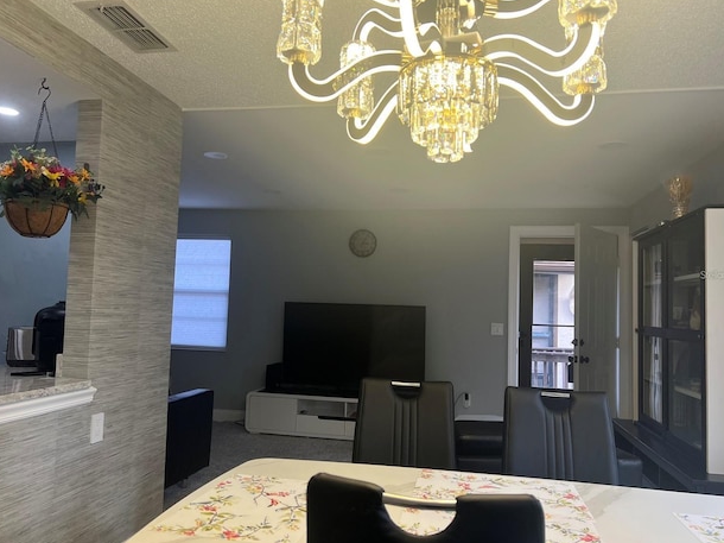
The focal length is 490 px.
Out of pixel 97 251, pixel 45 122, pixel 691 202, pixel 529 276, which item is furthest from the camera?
pixel 529 276

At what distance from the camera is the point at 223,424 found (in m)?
5.45

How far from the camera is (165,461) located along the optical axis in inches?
119

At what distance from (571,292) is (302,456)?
198 inches

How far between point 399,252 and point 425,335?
0.99 metres

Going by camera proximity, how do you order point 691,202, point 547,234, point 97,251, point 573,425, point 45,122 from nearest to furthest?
point 573,425
point 97,251
point 45,122
point 691,202
point 547,234

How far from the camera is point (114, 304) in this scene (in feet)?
7.79

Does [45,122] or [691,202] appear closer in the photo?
[45,122]

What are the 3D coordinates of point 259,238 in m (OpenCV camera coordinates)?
(-1.23, -0.40, 5.89)

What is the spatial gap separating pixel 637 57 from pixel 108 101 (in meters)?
2.39

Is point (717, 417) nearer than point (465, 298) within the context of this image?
Yes

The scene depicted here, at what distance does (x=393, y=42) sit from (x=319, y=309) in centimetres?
368

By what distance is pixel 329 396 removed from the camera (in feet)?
16.8

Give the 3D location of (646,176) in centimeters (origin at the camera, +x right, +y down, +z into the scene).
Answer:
(231, -77, 395)

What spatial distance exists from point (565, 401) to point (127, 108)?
96.4 inches

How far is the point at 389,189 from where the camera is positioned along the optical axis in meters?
4.66

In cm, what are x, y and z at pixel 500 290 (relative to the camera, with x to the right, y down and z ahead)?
(151, 21, 534)

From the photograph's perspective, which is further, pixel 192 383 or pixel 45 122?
pixel 192 383

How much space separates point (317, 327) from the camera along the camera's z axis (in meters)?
5.38

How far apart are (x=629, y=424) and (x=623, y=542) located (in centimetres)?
254

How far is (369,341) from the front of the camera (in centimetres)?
524

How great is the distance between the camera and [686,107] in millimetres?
2600

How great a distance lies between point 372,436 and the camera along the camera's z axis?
2.06 m
